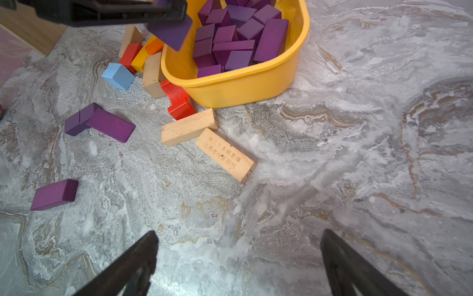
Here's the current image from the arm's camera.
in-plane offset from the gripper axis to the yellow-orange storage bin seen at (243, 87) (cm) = right by 0.6, up by 5.9
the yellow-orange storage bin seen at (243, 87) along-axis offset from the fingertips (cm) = 12.5
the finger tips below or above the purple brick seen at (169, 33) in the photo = below
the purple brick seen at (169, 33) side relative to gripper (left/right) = left
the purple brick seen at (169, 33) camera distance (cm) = 14.2
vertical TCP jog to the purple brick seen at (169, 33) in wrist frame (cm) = up by 10.4
